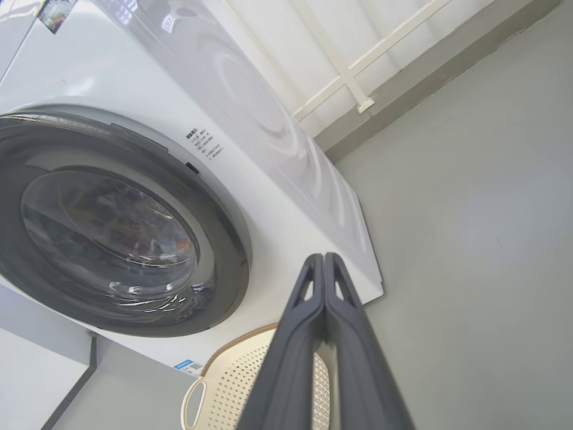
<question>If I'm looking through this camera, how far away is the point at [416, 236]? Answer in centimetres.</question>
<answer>61.9 centimetres</answer>
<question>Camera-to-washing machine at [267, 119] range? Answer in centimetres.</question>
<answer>52.4 centimetres</answer>
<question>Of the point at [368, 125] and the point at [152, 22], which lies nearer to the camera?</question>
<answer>the point at [152, 22]</answer>
